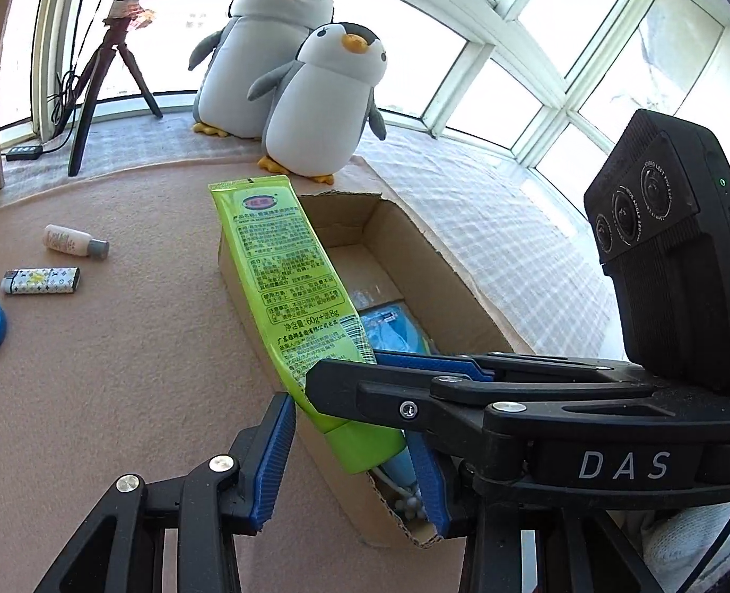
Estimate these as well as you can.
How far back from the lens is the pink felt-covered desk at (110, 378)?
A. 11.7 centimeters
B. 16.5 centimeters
B.
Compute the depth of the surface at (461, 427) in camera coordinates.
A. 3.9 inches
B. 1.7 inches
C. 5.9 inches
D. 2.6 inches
D.
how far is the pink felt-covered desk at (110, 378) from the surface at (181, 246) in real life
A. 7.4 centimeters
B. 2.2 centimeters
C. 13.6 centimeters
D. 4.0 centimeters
C.
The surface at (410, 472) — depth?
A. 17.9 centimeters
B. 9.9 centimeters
A.
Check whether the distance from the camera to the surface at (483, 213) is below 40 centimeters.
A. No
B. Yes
A.
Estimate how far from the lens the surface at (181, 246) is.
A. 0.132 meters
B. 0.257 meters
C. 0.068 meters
B.
